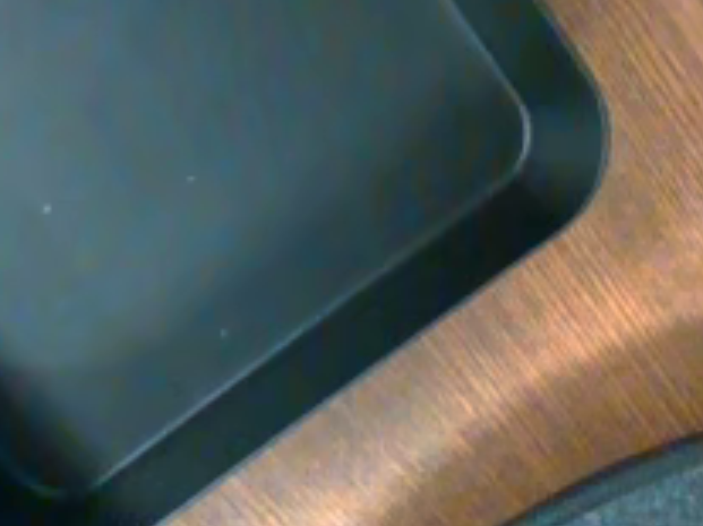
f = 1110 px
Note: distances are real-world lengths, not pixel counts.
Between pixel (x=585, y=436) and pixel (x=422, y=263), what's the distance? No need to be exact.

~7 centimeters.

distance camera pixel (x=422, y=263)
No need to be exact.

~29 centimeters.

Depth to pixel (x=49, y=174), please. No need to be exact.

~29 centimeters.

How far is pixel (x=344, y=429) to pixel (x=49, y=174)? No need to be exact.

~10 centimeters.

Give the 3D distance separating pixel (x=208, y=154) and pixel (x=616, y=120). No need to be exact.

~11 centimeters.

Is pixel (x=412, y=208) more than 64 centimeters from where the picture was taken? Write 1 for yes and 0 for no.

0

